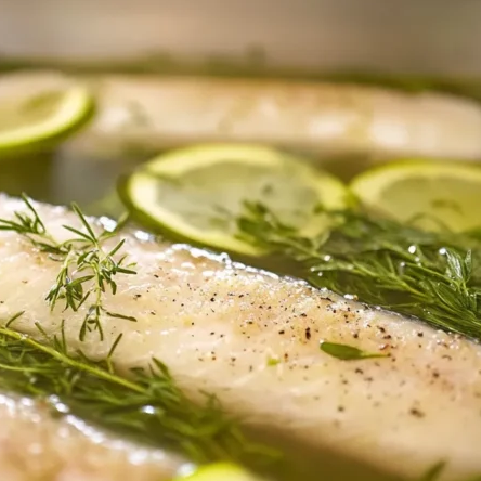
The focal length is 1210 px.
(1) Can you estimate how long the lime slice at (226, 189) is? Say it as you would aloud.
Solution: Sixty-four millimetres.
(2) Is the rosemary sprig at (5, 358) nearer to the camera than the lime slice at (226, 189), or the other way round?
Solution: The rosemary sprig.
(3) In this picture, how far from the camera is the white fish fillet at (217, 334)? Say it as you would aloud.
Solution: Two hundred seventy-seven millimetres.
